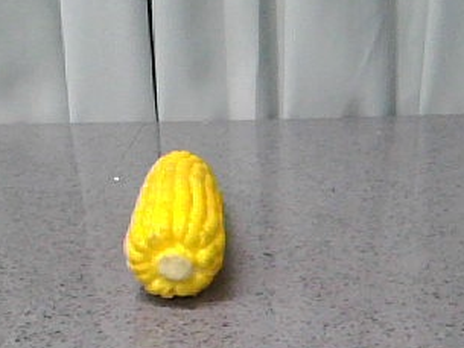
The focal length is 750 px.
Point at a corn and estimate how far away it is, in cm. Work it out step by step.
Location: (174, 237)
Edges: (130, 224), (222, 224)
Span in pixels = 222 - 130 = 92 px
True span ~ 4.8 cm
Distance = focal length * true span / span in pixels = 750 * 4.8 / 92 = 39.1 cm
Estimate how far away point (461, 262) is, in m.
0.418
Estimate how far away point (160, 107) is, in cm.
77.3
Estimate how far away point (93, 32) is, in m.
0.742
